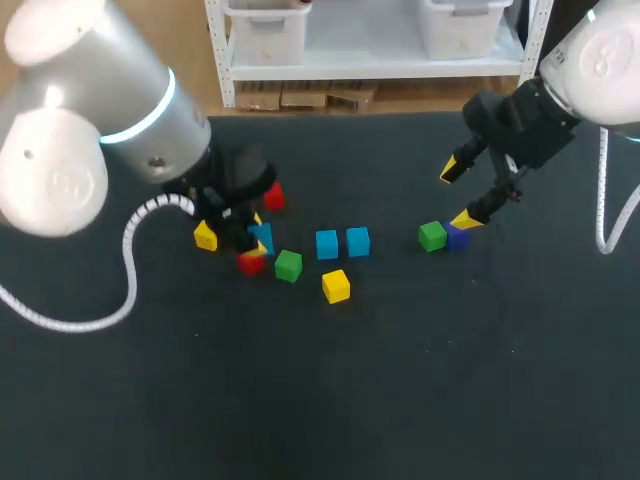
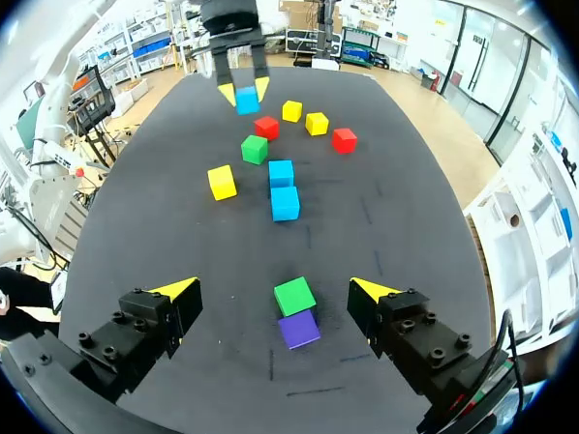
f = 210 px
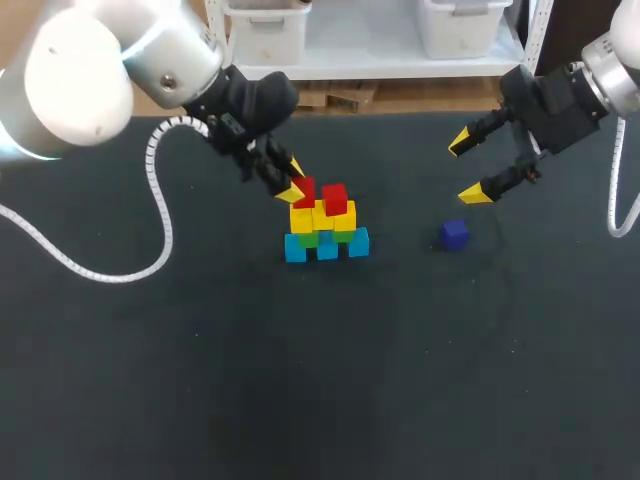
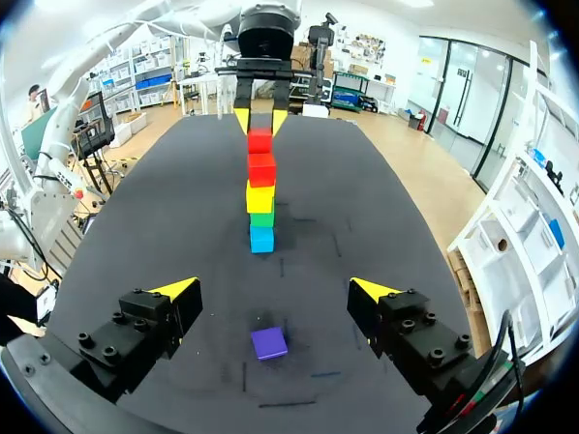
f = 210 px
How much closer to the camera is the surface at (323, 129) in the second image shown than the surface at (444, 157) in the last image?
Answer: 240.3 centimetres
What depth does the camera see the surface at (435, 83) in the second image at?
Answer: 280.5 centimetres
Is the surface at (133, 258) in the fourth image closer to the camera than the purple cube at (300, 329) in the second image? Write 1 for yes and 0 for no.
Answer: 0
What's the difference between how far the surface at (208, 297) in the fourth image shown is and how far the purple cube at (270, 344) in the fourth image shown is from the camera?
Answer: 5.6 centimetres
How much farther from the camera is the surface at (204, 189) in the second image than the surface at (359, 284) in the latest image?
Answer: 17.9 centimetres
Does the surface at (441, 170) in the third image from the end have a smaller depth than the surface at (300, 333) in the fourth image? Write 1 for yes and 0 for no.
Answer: 0
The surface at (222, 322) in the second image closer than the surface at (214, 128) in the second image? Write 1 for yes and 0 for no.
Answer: 1
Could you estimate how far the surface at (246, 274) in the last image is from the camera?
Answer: 25.6 centimetres
